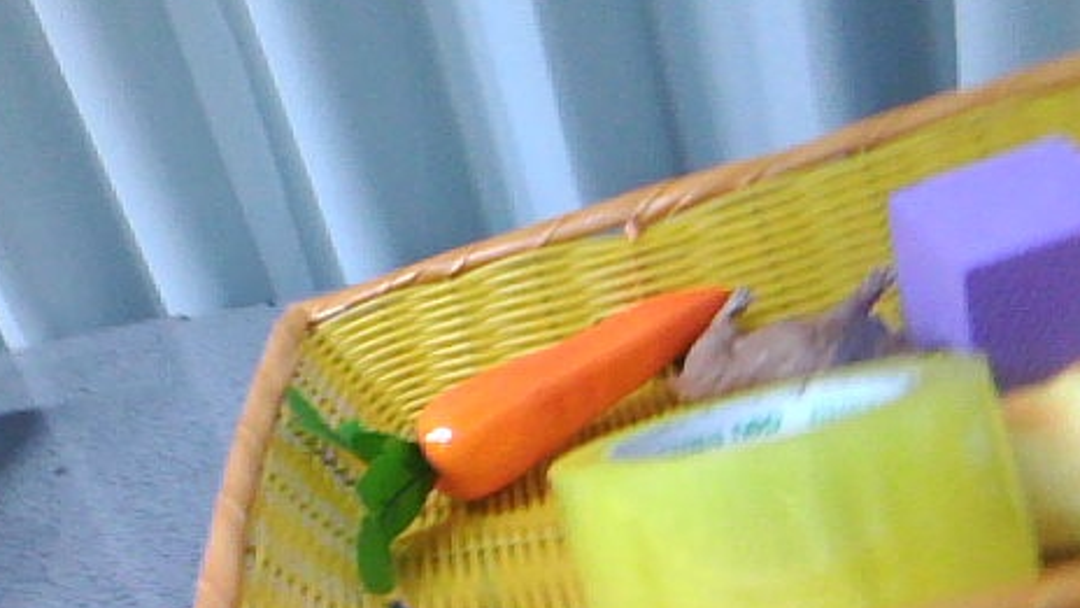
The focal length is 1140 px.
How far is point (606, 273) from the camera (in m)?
0.471
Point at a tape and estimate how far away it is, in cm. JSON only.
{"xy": [799, 506], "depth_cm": 24.1}
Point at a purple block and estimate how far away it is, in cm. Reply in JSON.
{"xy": [1020, 252], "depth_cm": 34.7}
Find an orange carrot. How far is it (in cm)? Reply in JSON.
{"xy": [576, 392], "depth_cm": 41.7}
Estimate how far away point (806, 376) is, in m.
0.391
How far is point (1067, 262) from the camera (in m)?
0.348
